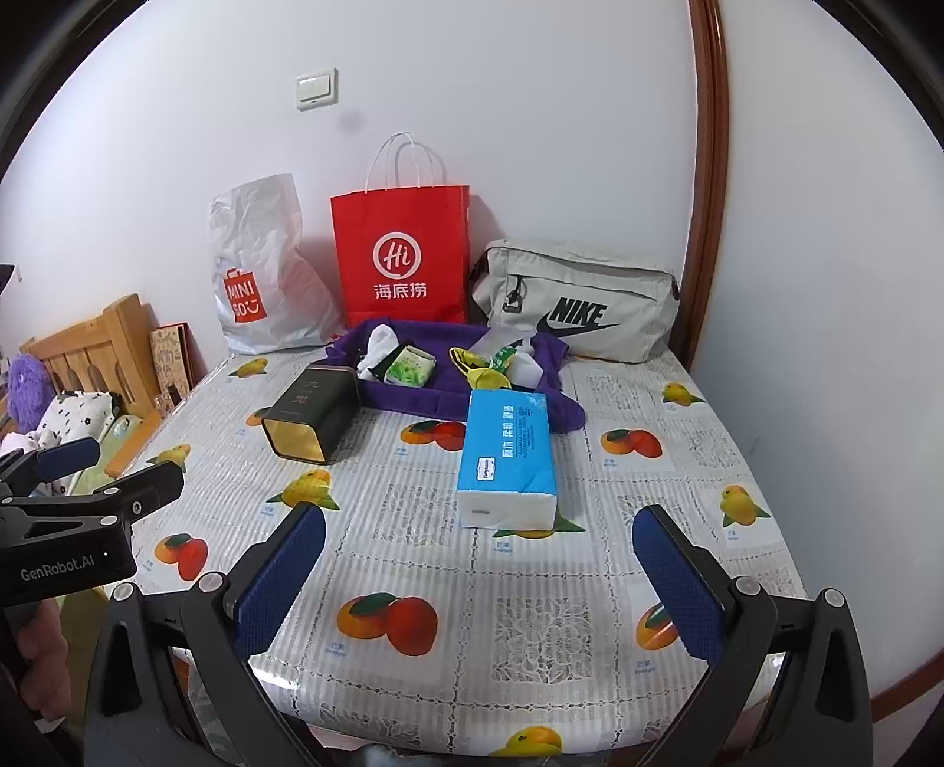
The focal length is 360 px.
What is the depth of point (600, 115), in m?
0.52
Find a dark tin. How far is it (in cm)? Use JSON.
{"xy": [313, 416], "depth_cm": 36.9}
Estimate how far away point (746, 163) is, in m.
0.44
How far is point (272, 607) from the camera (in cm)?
7.0
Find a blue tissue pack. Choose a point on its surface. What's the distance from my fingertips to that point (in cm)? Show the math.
Where the fingertips would meet: at (483, 501), depth: about 12.9 cm
Blue tissue pack: at (509, 455), depth: about 33.2 cm
Forward = object depth - fingertip depth = 33.2 - 12.9 = 20.3 cm
Right of the fingertips: about 2.6 cm
Down from the fingertips: about 1.3 cm
Distance = sqrt(forward^2 + right^2 + down^2) = sqrt(20.3^2 + 2.6^2 + 1.3^2) = 20.5 cm
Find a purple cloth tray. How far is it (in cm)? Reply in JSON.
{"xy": [413, 402], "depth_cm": 46.5}
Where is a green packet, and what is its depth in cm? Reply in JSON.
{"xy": [410, 372], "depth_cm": 50.2}
